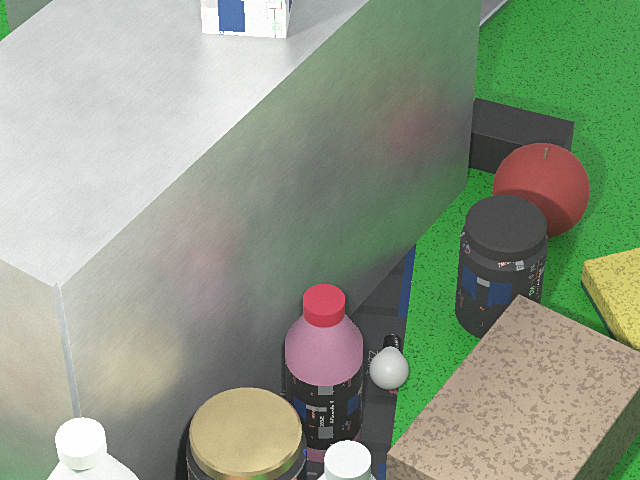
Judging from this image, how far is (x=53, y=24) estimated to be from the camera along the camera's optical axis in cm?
117.5

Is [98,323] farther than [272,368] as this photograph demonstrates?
No

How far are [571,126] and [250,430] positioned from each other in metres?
0.477

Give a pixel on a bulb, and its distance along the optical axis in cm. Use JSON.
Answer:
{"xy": [389, 365], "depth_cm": 133.0}

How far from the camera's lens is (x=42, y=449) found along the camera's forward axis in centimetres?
114.6

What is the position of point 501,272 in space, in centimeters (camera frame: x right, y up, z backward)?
(13.9, -2.5, -131.9)

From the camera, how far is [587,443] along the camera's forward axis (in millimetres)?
1219

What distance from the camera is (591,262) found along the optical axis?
1.408 metres

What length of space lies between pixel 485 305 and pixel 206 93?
33.8cm

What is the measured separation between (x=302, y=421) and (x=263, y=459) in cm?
11.4

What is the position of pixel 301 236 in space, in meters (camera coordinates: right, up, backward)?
(-0.014, 0.003, -1.260)

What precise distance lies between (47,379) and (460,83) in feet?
1.575

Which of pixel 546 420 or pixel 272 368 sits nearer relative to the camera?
pixel 546 420

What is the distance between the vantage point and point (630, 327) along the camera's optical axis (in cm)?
135.8

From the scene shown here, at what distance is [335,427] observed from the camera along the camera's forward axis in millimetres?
1273

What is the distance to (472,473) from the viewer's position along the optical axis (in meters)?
1.201

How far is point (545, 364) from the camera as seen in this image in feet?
4.167

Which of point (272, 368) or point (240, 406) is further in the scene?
point (272, 368)

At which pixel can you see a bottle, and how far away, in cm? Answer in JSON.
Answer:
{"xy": [325, 371], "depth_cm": 122.6}
